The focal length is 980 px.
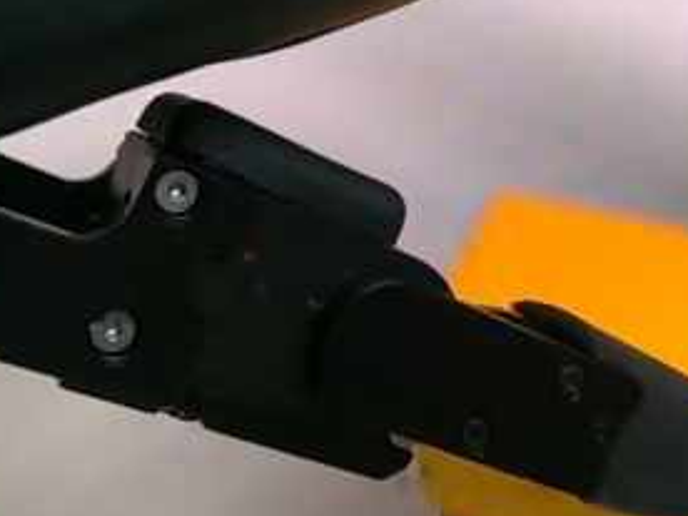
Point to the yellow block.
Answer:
[631, 300]

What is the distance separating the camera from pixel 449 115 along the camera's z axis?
0.337m

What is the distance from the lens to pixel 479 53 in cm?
35.7

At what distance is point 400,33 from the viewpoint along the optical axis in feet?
1.219

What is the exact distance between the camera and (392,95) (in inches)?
13.71

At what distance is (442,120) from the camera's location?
1.101 ft

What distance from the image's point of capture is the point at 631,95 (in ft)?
1.090

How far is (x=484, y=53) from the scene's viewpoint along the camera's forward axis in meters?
0.357

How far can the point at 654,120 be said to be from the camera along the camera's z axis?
1.061ft
